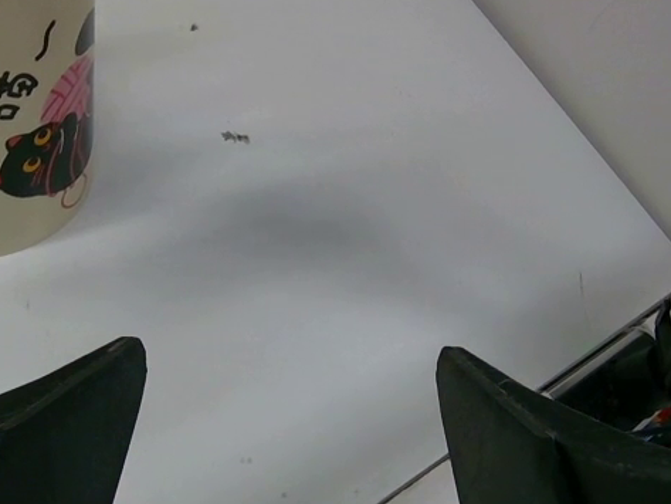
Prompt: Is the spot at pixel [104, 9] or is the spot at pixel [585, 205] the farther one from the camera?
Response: the spot at pixel [585, 205]

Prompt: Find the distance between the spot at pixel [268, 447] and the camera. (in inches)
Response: 17.3 inches

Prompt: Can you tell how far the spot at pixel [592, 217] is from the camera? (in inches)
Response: 30.6 inches

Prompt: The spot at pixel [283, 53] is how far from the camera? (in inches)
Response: 27.8 inches

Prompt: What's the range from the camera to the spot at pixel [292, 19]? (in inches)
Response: 29.5 inches

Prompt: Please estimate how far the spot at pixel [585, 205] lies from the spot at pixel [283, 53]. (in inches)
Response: 17.9 inches

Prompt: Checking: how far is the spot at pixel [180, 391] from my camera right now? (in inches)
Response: 17.1 inches

